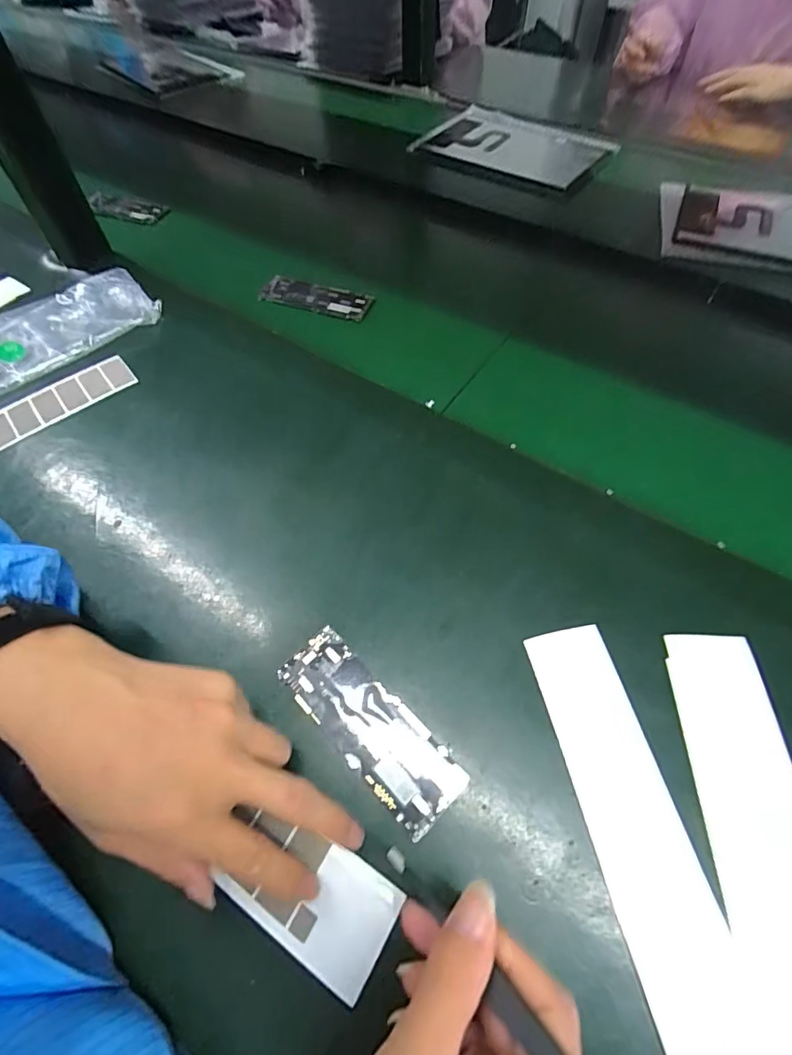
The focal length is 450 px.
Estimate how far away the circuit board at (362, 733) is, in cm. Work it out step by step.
Edges: (303, 646), (444, 812)
True size: about 12.9 cm
Size in the image = sqrt((444 - 303)^2 + (812 - 646)^2) = 218 px
Depth = focal length * true size / size in the image = 450 * 12.9 / 218 = 26.6 cm
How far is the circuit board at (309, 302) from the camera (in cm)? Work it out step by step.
Edges: (263, 287), (369, 311)
True size: about 11.8 cm
Size in the image = sqrt((369 - 263)^2 + (311 - 287)^2) = 109 px
Depth = focal length * true size / size in the image = 450 * 11.8 / 109 = 48.7 cm
